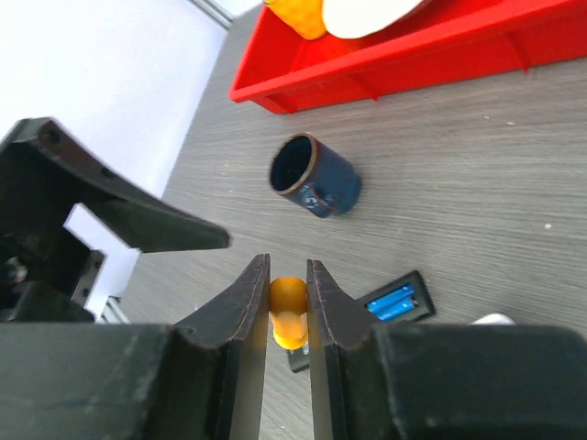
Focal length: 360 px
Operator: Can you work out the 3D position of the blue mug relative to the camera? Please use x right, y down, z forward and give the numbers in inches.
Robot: (0.8, -1.4, 12.8)
